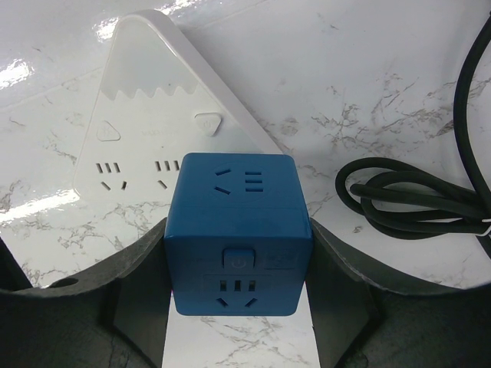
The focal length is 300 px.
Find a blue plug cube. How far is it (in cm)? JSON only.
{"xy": [238, 237], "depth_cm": 11.6}
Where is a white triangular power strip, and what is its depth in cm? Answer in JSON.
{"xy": [164, 107], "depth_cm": 17.3}
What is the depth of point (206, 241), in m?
0.117
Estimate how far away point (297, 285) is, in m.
0.133
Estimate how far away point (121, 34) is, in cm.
15.6
